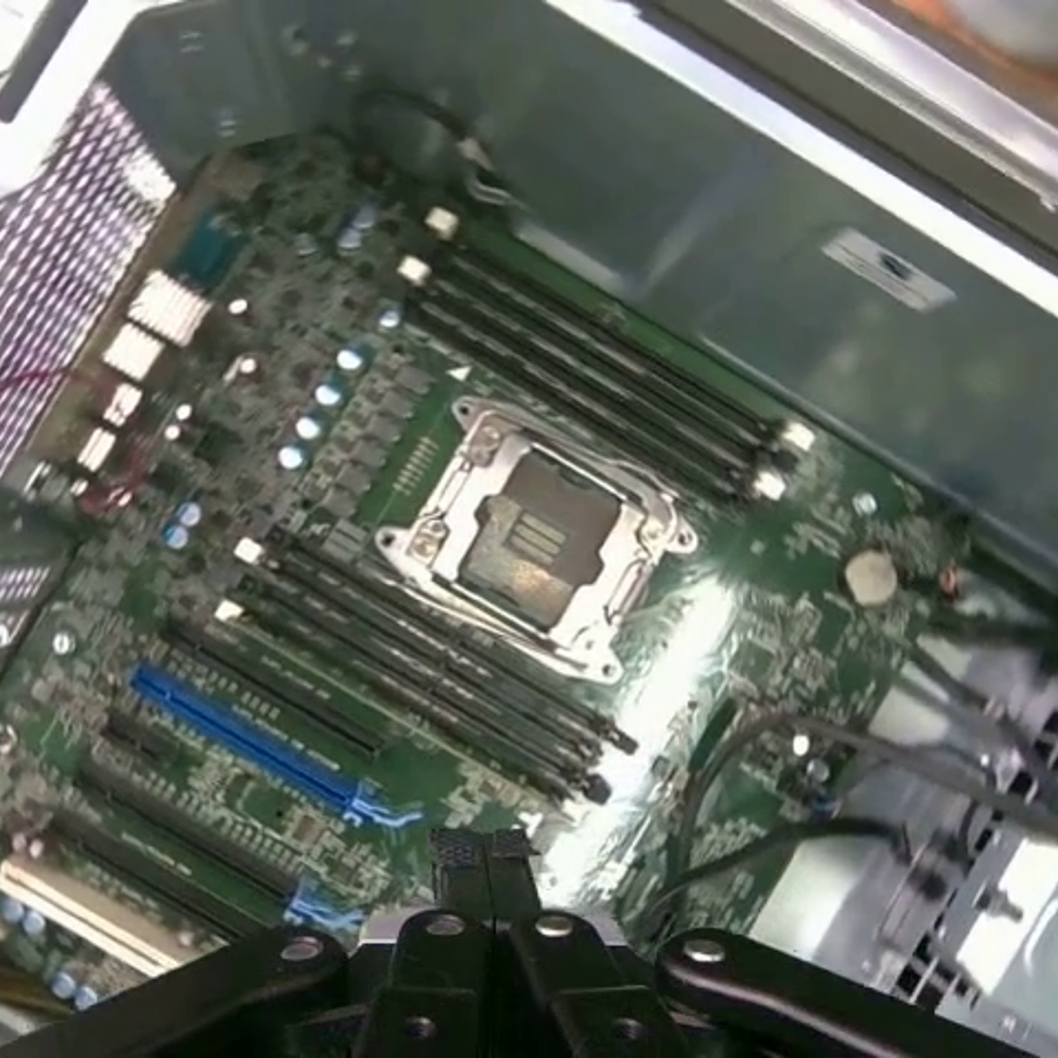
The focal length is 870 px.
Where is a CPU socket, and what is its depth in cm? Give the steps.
Pixel: (541, 534)
Endpoints: (437, 485), (640, 592)
Apparent size = sqrt((640 - 437)^2 + (592 - 485)^2) = 229 px
Actual size: about 8.4 cm
Distance = focal length * actual size / apparent size = 870 * 8.4 / 229 = 31.9 cm
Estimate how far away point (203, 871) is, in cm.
31.9
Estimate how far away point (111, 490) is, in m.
0.32
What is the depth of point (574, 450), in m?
0.32
